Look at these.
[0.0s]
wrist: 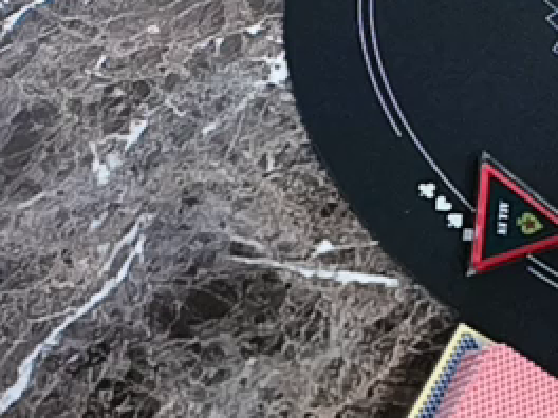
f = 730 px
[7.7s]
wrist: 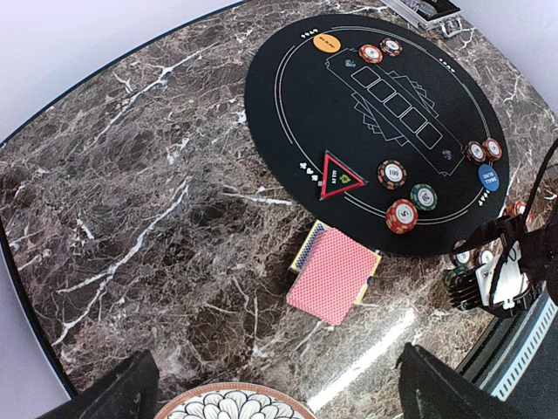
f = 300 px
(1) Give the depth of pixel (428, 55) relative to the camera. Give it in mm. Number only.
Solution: 488
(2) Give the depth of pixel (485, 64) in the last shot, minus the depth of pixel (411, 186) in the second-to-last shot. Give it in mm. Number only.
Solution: 135
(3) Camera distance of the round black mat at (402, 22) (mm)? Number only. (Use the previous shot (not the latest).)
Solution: 427
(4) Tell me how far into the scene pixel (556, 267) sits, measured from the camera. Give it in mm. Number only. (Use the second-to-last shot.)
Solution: 359
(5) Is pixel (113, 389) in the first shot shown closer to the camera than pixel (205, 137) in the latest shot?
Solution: yes
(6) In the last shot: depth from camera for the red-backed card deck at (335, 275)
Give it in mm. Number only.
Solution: 309
